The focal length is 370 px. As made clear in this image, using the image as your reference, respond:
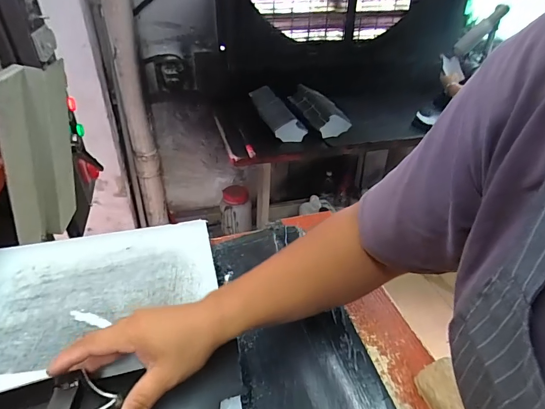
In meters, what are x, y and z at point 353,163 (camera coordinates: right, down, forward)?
(0.466, -0.234, 2.129)

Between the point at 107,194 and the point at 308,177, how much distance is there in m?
1.066

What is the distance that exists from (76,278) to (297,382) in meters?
0.302

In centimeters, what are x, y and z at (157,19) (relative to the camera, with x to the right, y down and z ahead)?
(-48.1, -77.2, 155.3)

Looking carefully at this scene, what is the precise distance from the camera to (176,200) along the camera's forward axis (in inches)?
83.26

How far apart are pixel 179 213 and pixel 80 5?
1.162 metres

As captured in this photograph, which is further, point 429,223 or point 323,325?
point 323,325

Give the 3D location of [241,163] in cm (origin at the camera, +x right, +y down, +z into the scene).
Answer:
(-11.9, -15.7, 141.2)

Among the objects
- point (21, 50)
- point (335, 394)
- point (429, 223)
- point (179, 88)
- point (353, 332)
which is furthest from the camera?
point (179, 88)

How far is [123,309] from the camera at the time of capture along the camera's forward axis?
1.438 ft

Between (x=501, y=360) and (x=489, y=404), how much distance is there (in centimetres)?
3.3

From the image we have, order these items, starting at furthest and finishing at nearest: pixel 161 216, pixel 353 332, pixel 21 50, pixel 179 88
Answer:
pixel 161 216 > pixel 179 88 > pixel 21 50 > pixel 353 332

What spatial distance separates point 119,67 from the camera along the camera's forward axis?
58.80 inches

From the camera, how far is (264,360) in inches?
16.64

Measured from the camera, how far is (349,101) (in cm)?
197.7

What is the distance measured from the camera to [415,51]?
6.076 feet

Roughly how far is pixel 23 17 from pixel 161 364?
0.653 meters

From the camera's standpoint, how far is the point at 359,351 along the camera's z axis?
0.407 meters

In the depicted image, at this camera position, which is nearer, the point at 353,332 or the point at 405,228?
the point at 405,228

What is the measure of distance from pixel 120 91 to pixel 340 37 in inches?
42.06

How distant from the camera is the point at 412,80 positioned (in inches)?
77.80

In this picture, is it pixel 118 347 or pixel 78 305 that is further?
pixel 78 305

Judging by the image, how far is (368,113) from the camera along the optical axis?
2.061 metres
